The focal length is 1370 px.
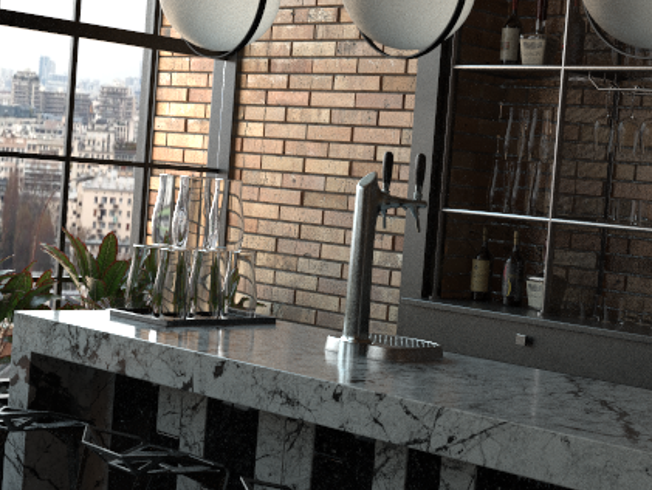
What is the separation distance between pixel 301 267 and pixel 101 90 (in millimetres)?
1125

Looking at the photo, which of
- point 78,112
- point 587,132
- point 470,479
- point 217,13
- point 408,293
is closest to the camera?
point 470,479

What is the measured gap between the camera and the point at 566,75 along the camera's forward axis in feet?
16.6

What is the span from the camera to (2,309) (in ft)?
17.1

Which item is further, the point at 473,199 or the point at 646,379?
the point at 473,199

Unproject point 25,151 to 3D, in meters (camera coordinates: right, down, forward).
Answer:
(-1.21, -0.38, 5.77)

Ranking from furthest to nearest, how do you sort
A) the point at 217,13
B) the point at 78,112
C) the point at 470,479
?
the point at 78,112 > the point at 217,13 > the point at 470,479

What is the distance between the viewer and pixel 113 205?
239 inches

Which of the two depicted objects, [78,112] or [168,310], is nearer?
[168,310]

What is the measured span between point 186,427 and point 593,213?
7.09ft

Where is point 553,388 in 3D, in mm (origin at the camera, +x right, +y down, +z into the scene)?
(530, 335, 3171)

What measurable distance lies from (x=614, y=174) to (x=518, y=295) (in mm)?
608

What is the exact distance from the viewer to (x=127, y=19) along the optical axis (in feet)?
19.8

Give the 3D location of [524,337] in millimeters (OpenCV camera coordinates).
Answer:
(723, 337, 4975)

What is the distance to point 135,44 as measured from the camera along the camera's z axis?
19.9 ft

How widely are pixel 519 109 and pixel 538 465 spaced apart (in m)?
2.94

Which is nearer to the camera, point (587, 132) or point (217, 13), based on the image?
point (217, 13)

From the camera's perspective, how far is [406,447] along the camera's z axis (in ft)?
10.4

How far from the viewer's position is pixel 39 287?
526 centimetres

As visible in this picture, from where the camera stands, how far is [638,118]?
17.1ft

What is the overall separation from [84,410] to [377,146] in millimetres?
2084

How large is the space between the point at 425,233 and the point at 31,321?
6.49 feet

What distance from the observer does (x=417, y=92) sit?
5536 millimetres
